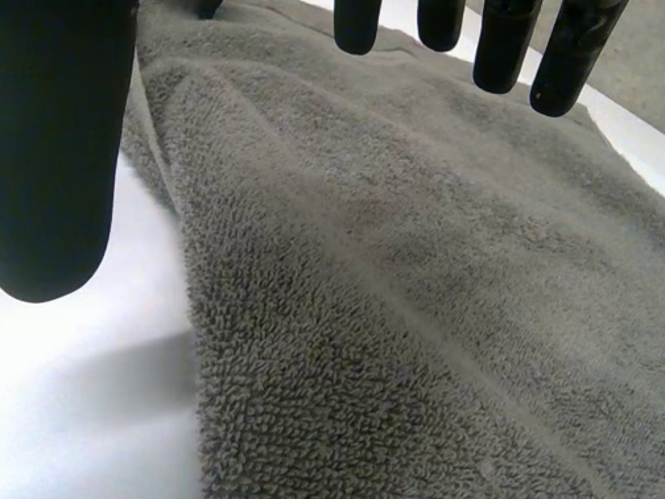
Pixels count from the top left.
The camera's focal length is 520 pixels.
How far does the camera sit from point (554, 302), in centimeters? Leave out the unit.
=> 23.3
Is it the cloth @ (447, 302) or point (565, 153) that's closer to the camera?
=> cloth @ (447, 302)
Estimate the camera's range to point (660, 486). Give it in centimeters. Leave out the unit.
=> 17.5
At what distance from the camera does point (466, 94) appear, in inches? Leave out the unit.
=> 15.1
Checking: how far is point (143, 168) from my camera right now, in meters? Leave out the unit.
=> 0.225
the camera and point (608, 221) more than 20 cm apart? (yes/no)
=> Yes.
